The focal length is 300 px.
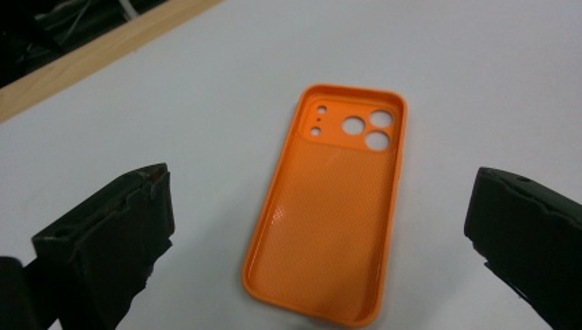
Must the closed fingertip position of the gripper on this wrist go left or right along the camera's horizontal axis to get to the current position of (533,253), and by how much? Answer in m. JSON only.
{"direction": "right", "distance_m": 0.038}

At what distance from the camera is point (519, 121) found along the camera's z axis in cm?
20.0

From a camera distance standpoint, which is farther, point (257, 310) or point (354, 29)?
point (354, 29)

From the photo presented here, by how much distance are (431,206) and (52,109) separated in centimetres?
32.4

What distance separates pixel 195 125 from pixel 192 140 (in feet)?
0.049

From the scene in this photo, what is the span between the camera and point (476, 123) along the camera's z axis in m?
0.204

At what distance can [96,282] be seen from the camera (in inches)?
2.37

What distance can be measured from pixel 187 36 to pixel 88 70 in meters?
0.116

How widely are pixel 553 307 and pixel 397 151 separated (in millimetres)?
146

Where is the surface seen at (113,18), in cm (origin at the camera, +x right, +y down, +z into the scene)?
(-93.1, -76.8, 154.6)

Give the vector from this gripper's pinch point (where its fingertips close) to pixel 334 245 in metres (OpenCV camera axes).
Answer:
(0.015, 0.039, 0.059)

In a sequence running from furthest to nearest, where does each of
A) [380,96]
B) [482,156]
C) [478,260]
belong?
[380,96], [482,156], [478,260]

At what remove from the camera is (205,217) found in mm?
193

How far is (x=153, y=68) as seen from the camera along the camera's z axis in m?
0.282

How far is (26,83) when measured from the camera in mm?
326

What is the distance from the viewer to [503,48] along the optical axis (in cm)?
23.6

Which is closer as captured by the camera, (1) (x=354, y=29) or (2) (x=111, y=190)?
(2) (x=111, y=190)

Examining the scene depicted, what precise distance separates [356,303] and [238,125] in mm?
147

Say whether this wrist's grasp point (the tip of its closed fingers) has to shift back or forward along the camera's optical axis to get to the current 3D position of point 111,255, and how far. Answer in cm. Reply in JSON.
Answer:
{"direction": "back", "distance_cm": 4.9}

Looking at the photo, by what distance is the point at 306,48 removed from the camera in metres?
0.267

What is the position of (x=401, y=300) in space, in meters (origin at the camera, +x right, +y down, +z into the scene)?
(0.057, 0.070, 0.154)

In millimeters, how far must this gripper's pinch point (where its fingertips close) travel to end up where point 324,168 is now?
86

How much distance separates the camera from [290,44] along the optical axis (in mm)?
273

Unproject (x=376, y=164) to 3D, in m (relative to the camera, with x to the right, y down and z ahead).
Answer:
(0.056, -0.001, 0.196)

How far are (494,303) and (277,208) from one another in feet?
0.409

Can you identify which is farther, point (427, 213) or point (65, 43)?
point (65, 43)

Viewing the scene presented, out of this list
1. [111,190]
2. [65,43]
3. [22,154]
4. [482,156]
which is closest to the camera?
[111,190]
